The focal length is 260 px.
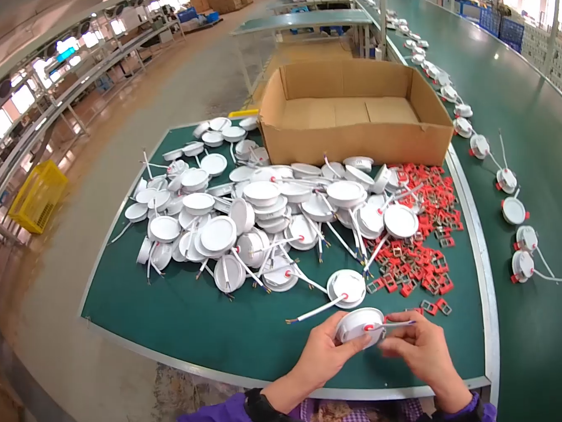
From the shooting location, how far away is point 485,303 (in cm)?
36.9

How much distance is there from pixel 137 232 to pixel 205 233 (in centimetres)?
29.7

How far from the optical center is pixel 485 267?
1.349 feet

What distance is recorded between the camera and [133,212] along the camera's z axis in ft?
2.06

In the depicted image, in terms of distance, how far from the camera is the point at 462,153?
60.4 centimetres

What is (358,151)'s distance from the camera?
0.57 metres

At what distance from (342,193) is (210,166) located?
378mm

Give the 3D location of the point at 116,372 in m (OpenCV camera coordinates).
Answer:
(-1.029, 0.987, 1.103)

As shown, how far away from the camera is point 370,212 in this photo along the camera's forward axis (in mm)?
479

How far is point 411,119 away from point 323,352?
2.356 ft

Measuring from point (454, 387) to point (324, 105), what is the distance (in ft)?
2.70

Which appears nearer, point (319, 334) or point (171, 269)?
point (319, 334)

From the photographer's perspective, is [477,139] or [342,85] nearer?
[477,139]

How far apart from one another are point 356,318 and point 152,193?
606 mm

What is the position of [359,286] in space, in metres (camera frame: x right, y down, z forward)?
(0.139, 0.134, 0.428)

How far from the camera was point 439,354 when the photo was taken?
0.24 meters

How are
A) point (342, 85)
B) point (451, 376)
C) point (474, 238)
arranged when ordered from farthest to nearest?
point (342, 85)
point (474, 238)
point (451, 376)

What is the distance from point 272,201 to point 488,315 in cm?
50.7

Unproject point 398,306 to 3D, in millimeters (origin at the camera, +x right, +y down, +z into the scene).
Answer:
(214, 174, 408)

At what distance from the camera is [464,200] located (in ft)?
1.68

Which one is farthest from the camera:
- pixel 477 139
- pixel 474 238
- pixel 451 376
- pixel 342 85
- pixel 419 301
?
pixel 342 85

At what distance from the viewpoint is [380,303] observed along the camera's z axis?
0.42 meters

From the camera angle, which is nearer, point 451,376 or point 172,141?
point 451,376
